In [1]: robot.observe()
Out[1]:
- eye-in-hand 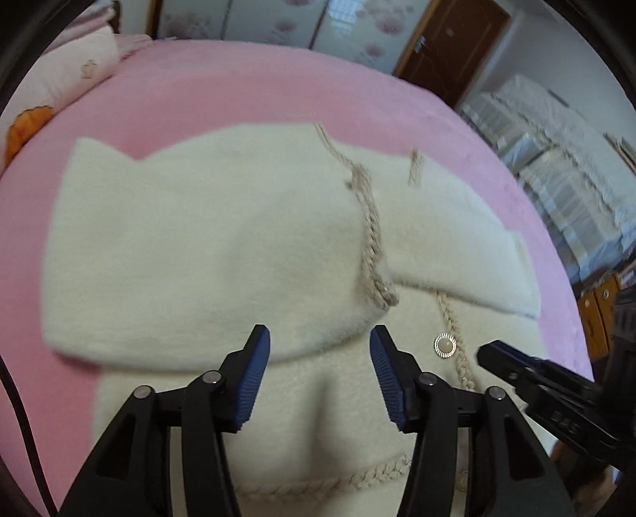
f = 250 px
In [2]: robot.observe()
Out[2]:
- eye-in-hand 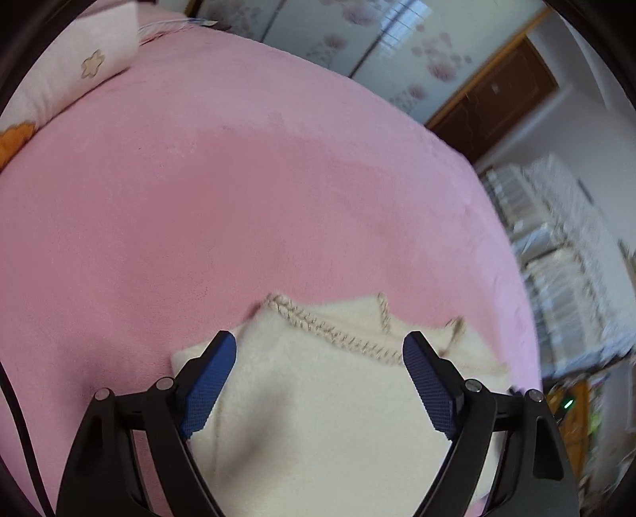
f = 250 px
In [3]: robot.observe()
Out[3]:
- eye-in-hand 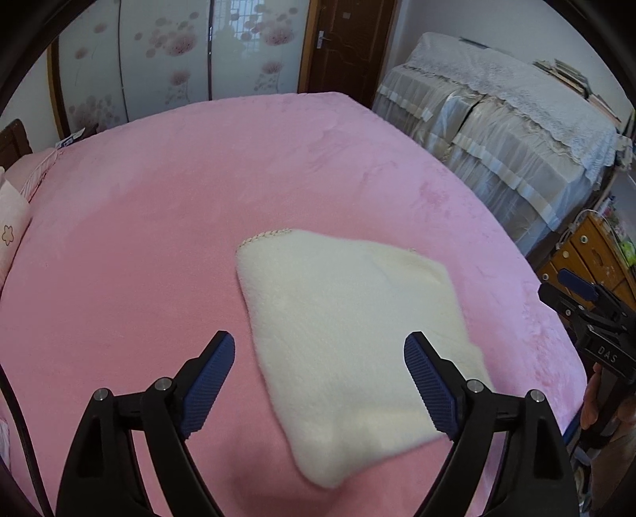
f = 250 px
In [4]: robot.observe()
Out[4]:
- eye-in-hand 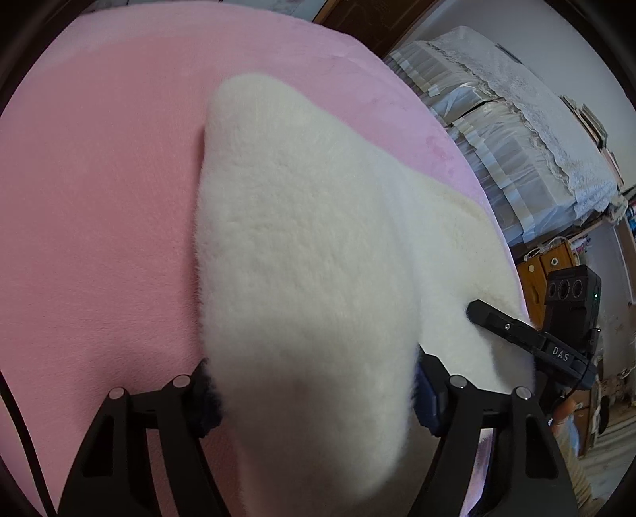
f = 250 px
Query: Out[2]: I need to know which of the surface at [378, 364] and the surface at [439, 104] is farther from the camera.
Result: That would be the surface at [439, 104].
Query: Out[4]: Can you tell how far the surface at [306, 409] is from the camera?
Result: 72mm, roughly.
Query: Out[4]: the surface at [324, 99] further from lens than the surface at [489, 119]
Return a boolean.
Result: False
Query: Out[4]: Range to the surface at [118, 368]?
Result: 99mm from the camera.
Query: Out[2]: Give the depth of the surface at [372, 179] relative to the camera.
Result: Close to 474mm.
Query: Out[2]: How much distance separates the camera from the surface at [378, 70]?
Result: I'd say 1263mm.
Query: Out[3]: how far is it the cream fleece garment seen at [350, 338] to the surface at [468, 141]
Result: About 1196mm apart.
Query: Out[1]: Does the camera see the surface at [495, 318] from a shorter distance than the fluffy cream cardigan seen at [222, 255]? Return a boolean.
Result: False
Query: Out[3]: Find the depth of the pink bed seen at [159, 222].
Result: I'd estimate 412mm.
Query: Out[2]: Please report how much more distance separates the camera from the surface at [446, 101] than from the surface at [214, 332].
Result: 1144mm farther.
